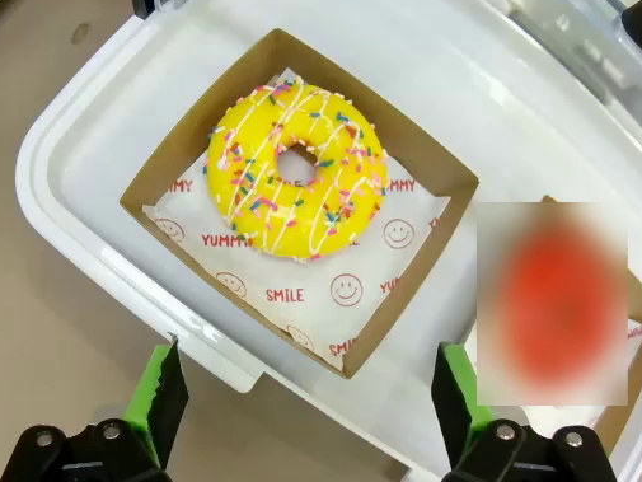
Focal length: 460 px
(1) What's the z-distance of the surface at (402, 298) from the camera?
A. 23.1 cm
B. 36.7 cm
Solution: A. 23.1 cm
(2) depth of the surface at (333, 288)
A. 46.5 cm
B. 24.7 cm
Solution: B. 24.7 cm
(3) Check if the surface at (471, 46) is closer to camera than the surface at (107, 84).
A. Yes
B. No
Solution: B. No
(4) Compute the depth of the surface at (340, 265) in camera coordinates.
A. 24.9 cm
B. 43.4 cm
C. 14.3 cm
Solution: A. 24.9 cm
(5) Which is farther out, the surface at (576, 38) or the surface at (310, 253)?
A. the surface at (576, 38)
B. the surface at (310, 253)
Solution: A. the surface at (576, 38)
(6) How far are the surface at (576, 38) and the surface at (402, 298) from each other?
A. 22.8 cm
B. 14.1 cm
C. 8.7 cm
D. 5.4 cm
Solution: A. 22.8 cm
